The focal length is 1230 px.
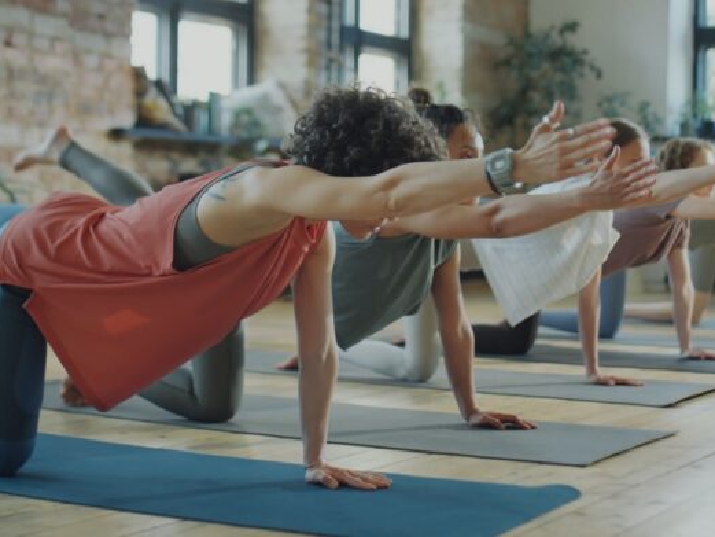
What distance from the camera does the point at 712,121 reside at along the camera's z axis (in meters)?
8.86

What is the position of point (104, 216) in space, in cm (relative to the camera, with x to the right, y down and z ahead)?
(-50, -10, 242)

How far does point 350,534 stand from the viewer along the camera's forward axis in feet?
6.72

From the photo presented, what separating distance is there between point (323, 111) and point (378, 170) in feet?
0.50

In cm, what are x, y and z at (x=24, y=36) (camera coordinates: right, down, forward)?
(-166, -115, 614)

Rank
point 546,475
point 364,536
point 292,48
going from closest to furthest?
point 364,536 → point 546,475 → point 292,48

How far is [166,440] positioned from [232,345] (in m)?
0.35

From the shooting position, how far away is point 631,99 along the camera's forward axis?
9.41 m

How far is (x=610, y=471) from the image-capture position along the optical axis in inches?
104

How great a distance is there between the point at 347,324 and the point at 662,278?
588 centimetres

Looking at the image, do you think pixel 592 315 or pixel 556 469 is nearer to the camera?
pixel 556 469

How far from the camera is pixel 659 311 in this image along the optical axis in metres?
6.50

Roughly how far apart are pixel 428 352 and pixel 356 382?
0.90ft

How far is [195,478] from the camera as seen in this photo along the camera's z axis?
8.35 ft

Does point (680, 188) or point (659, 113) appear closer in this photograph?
point (680, 188)

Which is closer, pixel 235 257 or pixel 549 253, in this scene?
pixel 235 257

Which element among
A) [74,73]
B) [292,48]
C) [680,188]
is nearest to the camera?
[680,188]

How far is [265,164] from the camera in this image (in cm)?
220

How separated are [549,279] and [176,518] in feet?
6.61

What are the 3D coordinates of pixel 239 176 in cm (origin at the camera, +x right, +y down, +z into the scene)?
(-21, -16, 216)

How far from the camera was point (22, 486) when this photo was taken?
7.97 ft

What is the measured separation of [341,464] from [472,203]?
32.8 inches

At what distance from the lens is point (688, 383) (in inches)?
161
